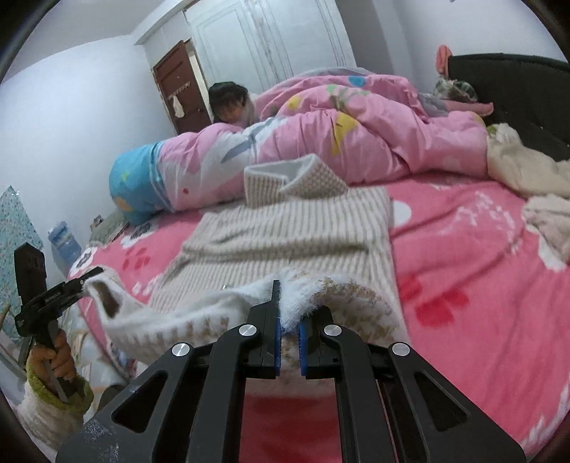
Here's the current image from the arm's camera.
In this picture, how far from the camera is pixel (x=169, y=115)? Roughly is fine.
Roughly 243 cm
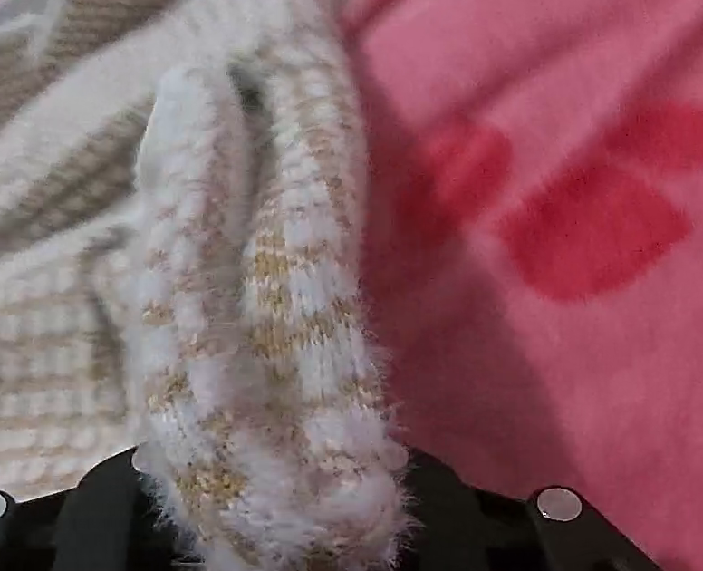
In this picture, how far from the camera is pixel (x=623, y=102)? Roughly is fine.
Roughly 15 cm
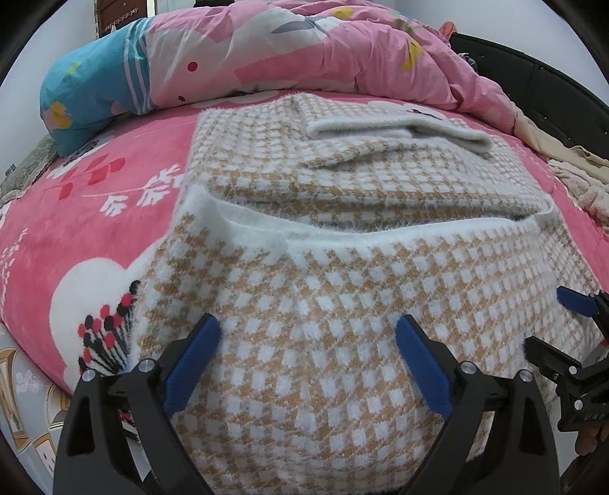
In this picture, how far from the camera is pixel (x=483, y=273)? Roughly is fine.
Roughly 11 cm
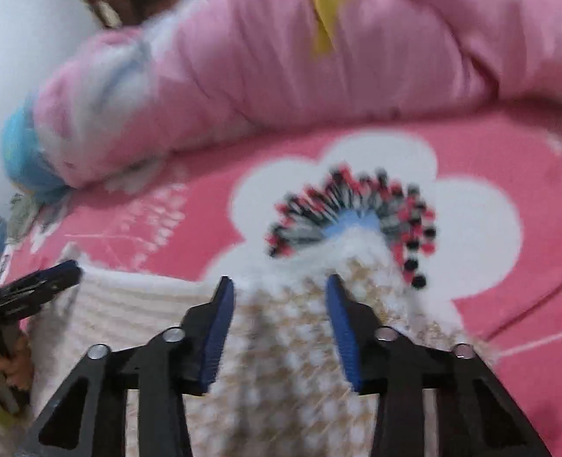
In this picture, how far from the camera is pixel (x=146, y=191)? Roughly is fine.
Roughly 36 cm
